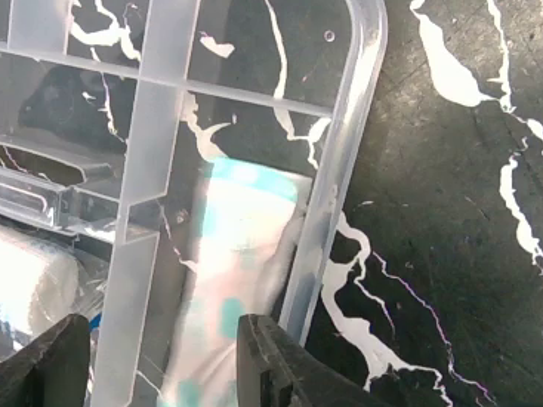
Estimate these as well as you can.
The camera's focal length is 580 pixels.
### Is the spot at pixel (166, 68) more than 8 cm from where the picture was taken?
Yes

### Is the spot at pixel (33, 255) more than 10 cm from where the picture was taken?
Yes

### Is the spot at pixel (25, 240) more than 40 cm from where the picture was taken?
No

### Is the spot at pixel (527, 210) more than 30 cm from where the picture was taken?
No

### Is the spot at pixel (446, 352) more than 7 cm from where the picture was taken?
Yes

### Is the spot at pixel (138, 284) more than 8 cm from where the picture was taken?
Yes

